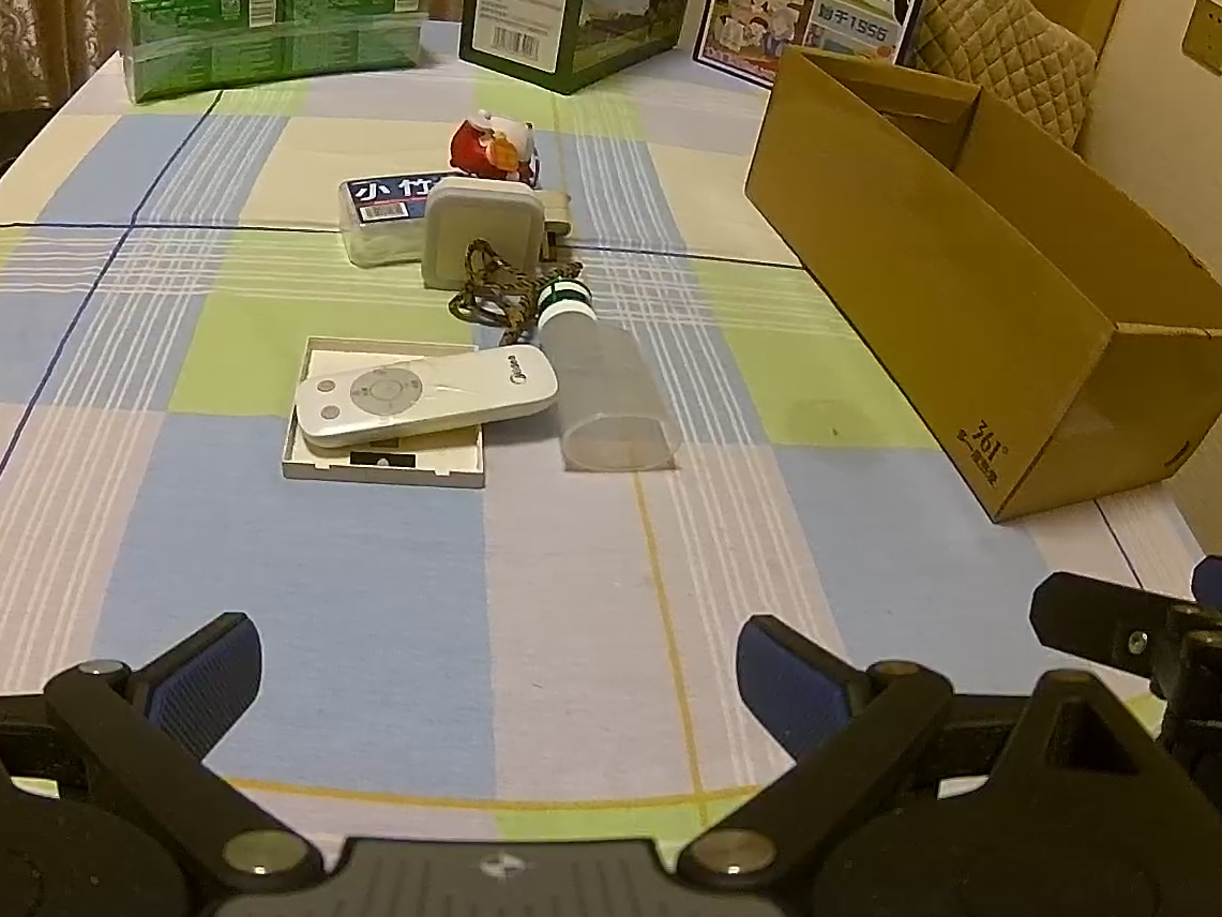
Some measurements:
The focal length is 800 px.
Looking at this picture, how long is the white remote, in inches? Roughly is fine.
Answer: 5
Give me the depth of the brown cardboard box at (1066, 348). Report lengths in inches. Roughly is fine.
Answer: 12
